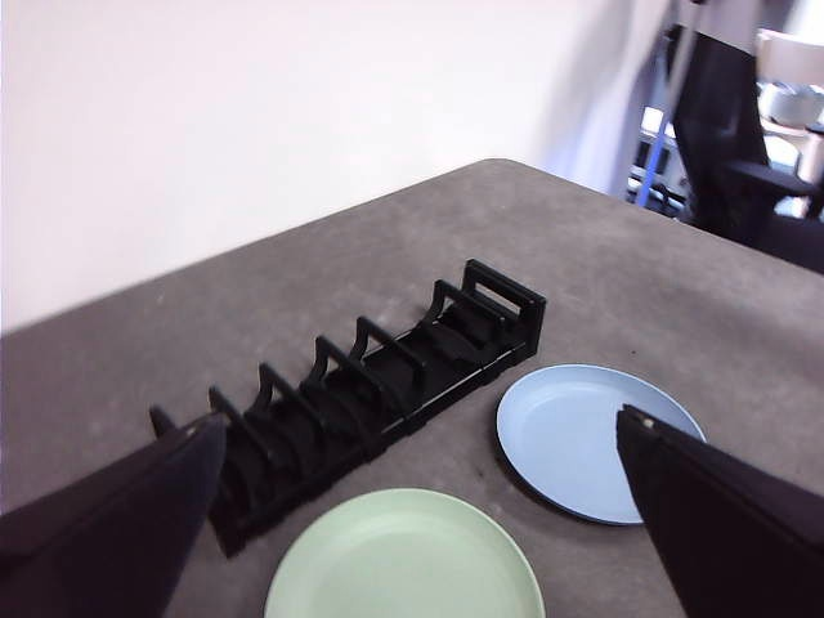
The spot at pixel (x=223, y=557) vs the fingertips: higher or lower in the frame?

In the frame, the spot at pixel (x=223, y=557) appears lower than the fingertips.

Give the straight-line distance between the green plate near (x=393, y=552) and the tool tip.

Around 387 millimeters, I'd say.

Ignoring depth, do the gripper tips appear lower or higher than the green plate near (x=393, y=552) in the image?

The gripper tips are higher in the image.

